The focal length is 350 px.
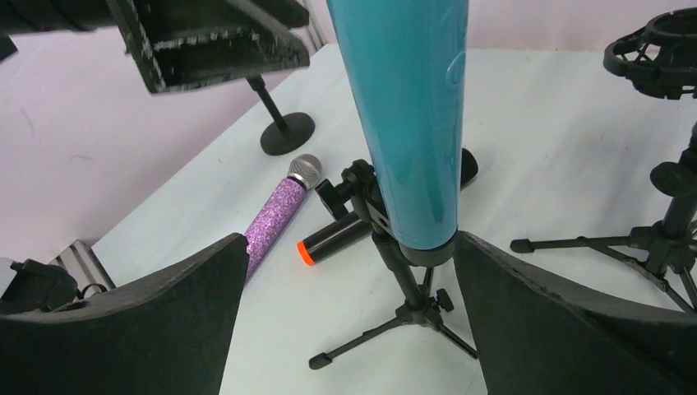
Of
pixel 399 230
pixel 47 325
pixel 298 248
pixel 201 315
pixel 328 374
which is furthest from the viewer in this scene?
pixel 298 248

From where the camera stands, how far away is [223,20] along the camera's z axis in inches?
7.01

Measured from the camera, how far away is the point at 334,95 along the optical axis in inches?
28.46

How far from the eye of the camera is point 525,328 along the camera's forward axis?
0.292 ft

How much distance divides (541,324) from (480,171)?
39.9cm

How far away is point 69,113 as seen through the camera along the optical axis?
62.7 centimetres

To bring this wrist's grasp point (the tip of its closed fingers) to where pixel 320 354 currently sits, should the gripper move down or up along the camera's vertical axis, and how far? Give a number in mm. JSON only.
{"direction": "down", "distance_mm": 141}

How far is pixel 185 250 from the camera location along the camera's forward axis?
0.560 meters

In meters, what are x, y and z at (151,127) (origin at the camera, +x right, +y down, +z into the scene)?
(-0.416, -0.148, 0.731)

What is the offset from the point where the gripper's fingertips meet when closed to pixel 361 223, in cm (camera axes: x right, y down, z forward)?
(1.2, 1.3, 28.2)

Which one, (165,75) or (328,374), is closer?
(165,75)

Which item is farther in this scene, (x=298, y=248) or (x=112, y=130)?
(x=112, y=130)

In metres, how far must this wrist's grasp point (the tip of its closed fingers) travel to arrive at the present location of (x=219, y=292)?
0.056

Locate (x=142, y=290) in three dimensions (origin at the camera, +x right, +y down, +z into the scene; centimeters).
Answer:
(-5.1, 2.2, 8.5)

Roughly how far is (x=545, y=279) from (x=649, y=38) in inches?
9.50

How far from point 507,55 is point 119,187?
788mm

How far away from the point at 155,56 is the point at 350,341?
307 mm

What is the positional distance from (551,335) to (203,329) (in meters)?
0.093

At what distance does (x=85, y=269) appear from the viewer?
616 millimetres

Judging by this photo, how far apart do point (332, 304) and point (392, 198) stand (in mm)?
296

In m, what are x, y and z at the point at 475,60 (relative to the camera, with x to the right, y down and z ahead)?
(0.221, -0.247, 0.628)

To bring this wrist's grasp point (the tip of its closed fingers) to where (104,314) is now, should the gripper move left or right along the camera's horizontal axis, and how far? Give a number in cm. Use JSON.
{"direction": "left", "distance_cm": 4.6}

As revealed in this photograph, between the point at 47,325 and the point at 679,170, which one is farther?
the point at 679,170

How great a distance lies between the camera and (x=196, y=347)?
0.100m

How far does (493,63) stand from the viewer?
60.4 centimetres

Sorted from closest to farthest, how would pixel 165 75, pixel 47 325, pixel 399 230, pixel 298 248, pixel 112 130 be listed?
pixel 47 325
pixel 399 230
pixel 165 75
pixel 298 248
pixel 112 130

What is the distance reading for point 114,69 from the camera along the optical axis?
0.655m
